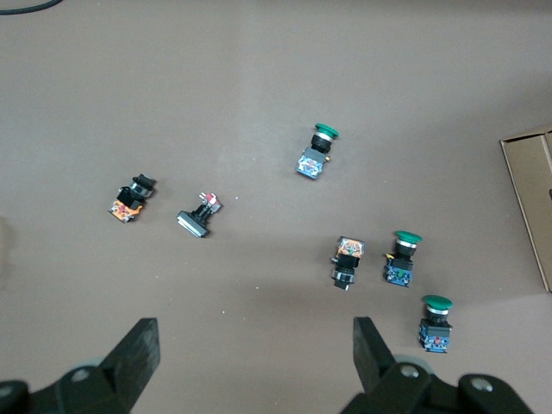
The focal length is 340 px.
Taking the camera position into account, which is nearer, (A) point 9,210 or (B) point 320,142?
(B) point 320,142

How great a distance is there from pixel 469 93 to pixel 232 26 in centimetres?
37.8

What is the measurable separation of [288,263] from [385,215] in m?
0.168

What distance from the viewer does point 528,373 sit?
51.0 centimetres

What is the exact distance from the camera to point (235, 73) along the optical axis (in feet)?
1.701

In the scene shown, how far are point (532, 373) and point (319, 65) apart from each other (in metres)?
0.577

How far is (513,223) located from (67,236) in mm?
705

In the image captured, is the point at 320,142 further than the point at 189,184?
No

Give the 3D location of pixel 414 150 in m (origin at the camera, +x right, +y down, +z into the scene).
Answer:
(0.208, -0.088, 0.509)

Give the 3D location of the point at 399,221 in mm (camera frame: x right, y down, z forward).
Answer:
(187, 20, 513)

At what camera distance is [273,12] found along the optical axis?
51.2 centimetres

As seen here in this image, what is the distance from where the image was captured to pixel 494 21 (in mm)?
496

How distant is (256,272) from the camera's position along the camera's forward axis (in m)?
0.528

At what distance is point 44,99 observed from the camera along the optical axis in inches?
21.10

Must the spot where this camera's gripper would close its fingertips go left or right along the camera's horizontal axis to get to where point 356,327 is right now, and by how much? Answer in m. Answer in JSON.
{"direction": "right", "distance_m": 0.045}

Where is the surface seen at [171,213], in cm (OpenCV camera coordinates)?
(-17.0, 0.8, 53.1)

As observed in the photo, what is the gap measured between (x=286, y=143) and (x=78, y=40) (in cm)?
37.5

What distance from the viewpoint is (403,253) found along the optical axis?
49.2 centimetres

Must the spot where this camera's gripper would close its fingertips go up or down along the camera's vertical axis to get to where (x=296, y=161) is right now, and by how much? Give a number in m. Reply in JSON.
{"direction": "up", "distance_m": 0.132}

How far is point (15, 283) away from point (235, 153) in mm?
427

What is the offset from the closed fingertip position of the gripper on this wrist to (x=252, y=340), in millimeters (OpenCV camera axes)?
(-31, 151, 369)

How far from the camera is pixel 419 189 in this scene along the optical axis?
510mm

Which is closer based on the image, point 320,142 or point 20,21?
point 320,142

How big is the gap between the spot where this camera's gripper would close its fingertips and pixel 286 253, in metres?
0.361

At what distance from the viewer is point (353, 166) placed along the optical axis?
0.514 m
